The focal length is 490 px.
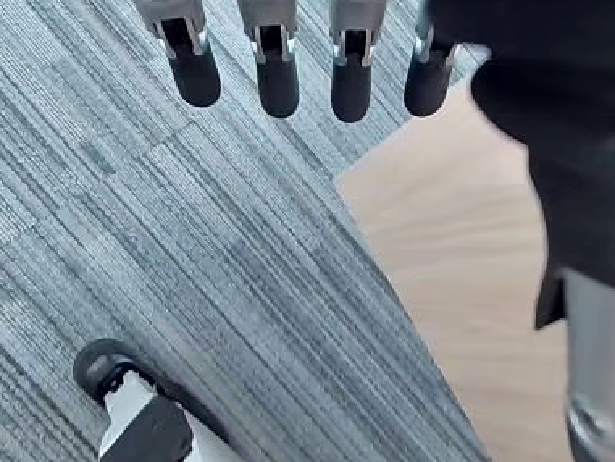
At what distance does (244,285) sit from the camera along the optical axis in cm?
59.9

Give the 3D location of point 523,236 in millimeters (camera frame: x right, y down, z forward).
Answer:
(168, 4, 372)

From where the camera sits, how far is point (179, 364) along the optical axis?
563mm

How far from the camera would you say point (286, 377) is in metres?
0.59

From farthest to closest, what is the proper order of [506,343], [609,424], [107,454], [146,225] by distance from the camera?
[146,225]
[506,343]
[107,454]
[609,424]

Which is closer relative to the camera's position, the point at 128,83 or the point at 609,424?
the point at 609,424

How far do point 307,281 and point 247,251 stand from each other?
84 millimetres

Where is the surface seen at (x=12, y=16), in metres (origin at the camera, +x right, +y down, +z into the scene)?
(-0.340, -0.248, 0.573)

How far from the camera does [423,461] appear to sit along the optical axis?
0.62 metres

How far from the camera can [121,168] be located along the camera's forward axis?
0.58m

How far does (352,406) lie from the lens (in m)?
0.61

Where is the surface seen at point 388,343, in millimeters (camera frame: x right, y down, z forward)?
(106, 143, 639)

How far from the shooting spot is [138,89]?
60.3cm

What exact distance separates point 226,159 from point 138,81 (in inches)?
5.58

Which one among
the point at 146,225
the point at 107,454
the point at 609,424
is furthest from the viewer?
the point at 146,225

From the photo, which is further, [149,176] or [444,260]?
[149,176]

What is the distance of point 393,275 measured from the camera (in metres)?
0.58

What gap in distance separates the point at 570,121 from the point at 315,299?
0.58 m

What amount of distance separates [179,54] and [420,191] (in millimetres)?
337

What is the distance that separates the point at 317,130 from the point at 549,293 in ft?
2.02

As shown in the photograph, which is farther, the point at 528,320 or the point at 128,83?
the point at 128,83

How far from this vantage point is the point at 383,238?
55.6cm

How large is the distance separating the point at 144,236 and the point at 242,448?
0.855 ft
